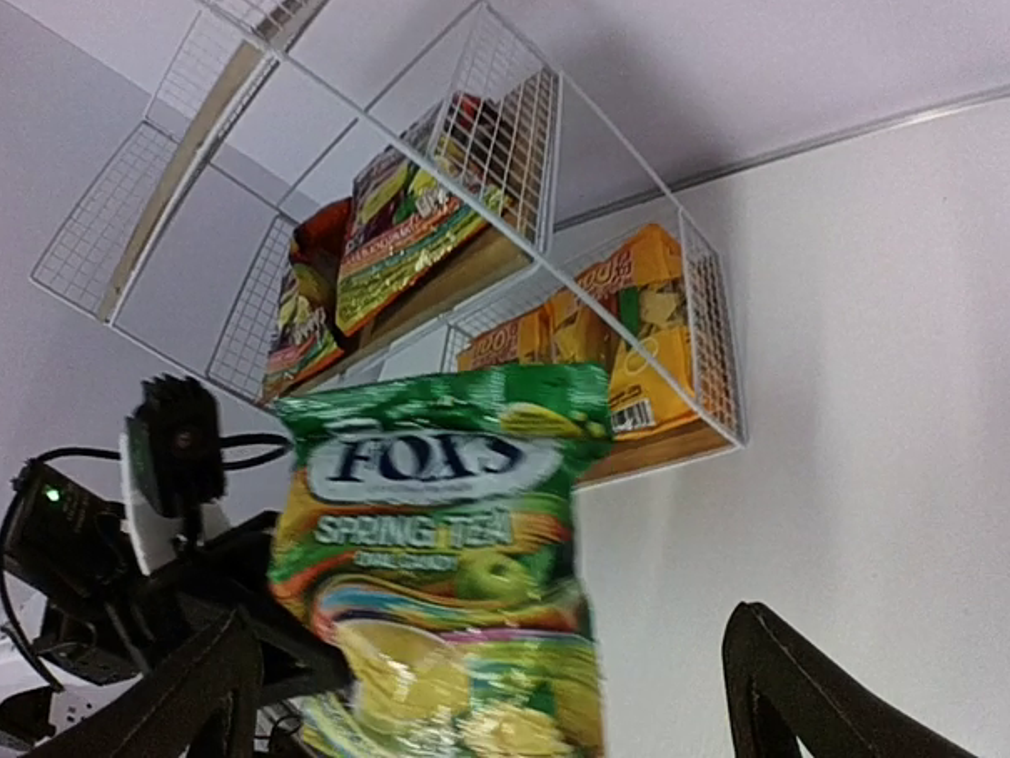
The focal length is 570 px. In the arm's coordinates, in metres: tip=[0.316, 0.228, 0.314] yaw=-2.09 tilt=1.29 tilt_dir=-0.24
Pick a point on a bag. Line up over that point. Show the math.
Bag: pixel (446, 575)
Where the gripper would land: (851, 678)
Error right in the image ≈ -0.051 m
Error up in the image ≈ 0.035 m
Image right, in the arm's axes = (cos(yaw), sin(yaw)) = (cos(-2.09), sin(-2.09)) = (-0.496, -0.868)
Image up, in the arm's axes = (-sin(yaw), cos(yaw)) = (0.868, -0.496)
Move = error right × image right + error up × image up = -0.051 × (-0.496, -0.868) + 0.035 × (0.868, -0.496) = (0.056, 0.027) m
Goal = tip + move = (0.316, 0.228) + (0.056, 0.027) = (0.372, 0.255) m
Length of the move = √(0.056² + 0.027²) = 0.062 m
Lined up before the move (within 0.02 m)? 0.062 ≥ 0.02, so no
